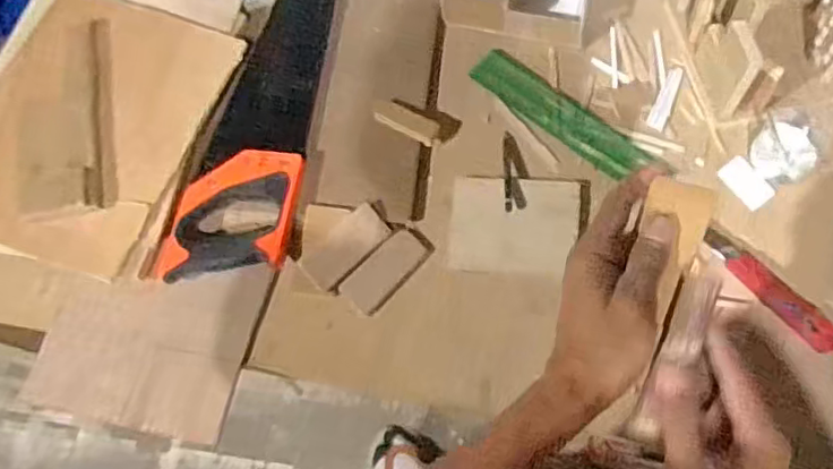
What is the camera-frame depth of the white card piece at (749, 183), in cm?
74.2
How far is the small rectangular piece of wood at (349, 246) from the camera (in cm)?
69.9
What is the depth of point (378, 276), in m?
0.688
